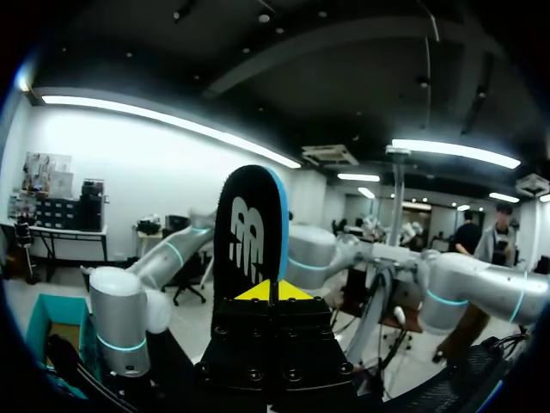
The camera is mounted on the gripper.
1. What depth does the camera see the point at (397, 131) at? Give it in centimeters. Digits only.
290.0
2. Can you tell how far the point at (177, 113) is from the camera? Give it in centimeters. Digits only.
221.1
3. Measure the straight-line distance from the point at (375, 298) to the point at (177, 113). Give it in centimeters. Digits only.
317.5
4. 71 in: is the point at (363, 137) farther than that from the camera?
yes
